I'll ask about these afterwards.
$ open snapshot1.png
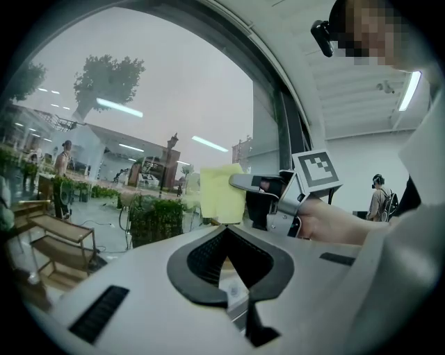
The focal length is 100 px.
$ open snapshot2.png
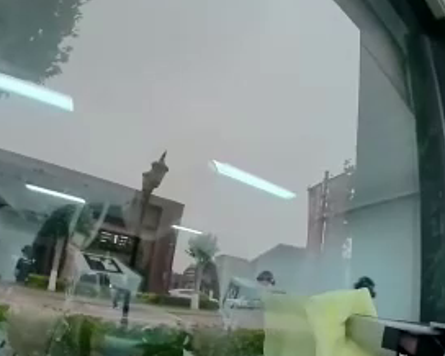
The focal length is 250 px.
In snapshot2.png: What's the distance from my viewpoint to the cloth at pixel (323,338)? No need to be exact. approximately 180 millimeters
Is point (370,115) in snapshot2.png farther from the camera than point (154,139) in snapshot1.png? yes
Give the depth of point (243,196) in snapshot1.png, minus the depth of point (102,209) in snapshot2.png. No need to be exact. -206 millimeters
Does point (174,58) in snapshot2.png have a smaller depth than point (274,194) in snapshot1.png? no
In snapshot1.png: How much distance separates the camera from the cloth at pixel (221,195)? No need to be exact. approximately 213 millimeters
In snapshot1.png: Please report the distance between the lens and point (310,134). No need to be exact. approximately 1201 millimeters
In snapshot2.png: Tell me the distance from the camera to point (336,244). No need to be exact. approximately 545 millimeters
